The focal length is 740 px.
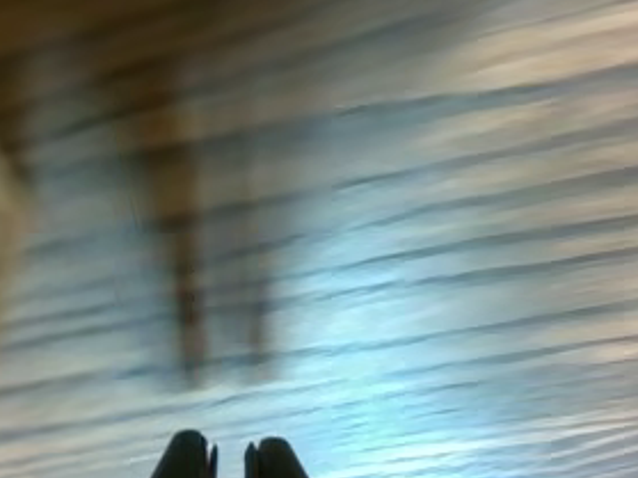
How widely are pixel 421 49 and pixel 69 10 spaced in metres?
0.034

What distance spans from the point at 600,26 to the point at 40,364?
78 mm

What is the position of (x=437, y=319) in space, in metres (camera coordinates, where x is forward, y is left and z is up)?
(0.099, -0.015, -0.010)

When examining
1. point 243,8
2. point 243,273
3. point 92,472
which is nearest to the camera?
point 243,8

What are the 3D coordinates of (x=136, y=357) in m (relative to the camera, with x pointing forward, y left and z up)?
(0.098, 0.024, -0.016)

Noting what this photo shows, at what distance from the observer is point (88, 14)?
6.6 centimetres

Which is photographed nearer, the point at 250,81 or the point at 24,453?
the point at 250,81

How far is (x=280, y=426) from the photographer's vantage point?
0.365 ft

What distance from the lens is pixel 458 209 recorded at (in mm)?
87

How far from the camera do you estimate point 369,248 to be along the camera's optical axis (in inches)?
3.53

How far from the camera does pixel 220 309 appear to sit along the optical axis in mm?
94

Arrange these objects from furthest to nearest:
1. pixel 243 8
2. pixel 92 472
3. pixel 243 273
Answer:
pixel 92 472 > pixel 243 273 > pixel 243 8

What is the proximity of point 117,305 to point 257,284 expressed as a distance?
1.8 cm

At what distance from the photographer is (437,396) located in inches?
4.35

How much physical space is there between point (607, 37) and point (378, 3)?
0.92 inches

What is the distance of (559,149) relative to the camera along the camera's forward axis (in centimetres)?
8.3

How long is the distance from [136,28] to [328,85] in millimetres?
20

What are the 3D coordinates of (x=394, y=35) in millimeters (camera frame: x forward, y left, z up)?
(72, -7, 20)

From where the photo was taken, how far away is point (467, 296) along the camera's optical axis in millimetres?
97

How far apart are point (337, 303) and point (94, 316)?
0.031 metres

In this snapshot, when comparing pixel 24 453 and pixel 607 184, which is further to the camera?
pixel 24 453

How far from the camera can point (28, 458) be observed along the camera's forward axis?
110 millimetres

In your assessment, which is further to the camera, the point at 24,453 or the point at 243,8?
the point at 24,453
